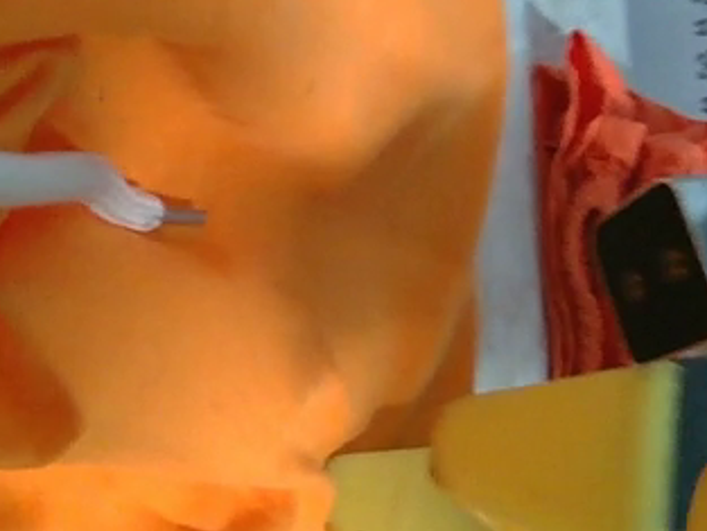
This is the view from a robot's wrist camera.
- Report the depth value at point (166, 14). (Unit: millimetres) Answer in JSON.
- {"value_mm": 153}
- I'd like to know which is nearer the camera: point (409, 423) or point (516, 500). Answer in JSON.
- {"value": "point (516, 500)"}
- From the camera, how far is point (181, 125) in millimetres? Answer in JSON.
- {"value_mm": 164}
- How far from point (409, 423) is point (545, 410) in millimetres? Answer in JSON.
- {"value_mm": 97}
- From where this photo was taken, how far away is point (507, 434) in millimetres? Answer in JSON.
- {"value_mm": 151}
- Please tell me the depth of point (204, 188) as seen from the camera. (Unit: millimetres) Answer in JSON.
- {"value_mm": 171}
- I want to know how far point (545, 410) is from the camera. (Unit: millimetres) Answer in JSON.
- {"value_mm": 150}
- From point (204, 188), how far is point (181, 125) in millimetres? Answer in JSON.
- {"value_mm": 14}
